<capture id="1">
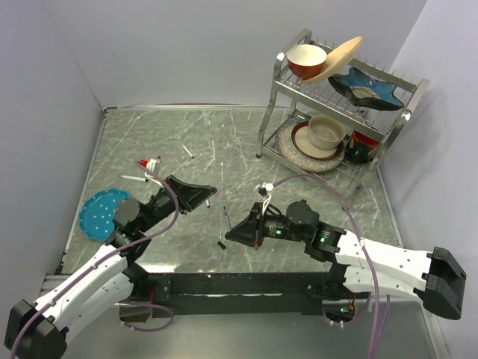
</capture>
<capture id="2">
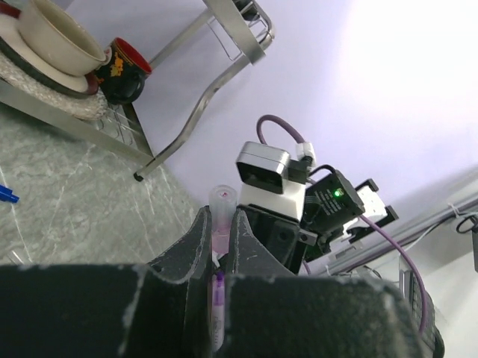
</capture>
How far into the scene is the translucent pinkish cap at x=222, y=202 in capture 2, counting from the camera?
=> about 14.1 centimetres
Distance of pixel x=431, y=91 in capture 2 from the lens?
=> about 70.3 centimetres
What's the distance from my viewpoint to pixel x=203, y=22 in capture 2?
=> about 68.3 centimetres
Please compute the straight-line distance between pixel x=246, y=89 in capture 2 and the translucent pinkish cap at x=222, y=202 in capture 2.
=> about 66.6 centimetres
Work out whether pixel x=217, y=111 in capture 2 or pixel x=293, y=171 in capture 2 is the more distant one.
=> pixel x=217, y=111 in capture 2
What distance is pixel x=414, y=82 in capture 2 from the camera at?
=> about 70.2 centimetres
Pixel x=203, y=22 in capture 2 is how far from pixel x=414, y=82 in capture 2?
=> about 52.8 centimetres
